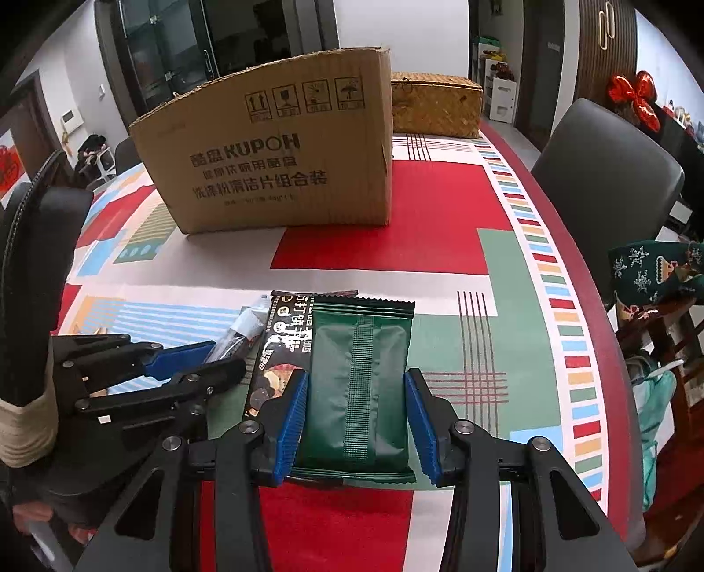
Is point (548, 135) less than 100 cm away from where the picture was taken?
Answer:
no
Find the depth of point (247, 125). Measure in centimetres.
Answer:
15.3 cm from the camera.
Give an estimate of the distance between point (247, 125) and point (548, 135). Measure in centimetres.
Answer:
I get 299.4 cm.
